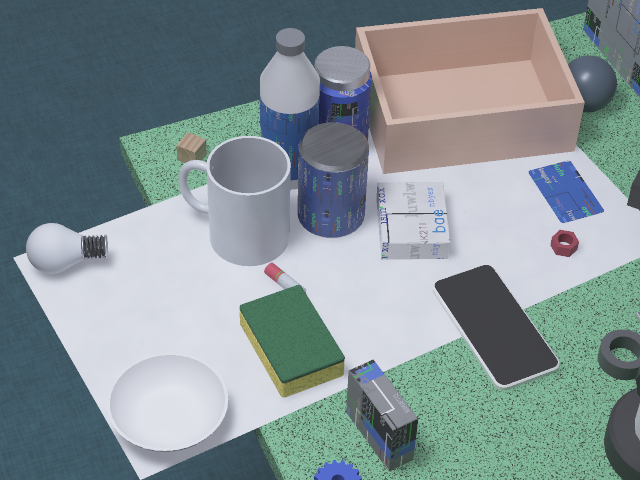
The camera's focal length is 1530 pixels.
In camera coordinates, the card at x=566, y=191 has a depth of 171 centimeters.
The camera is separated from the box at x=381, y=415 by 142 centimeters.
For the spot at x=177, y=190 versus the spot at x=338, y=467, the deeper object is the spot at x=177, y=190.
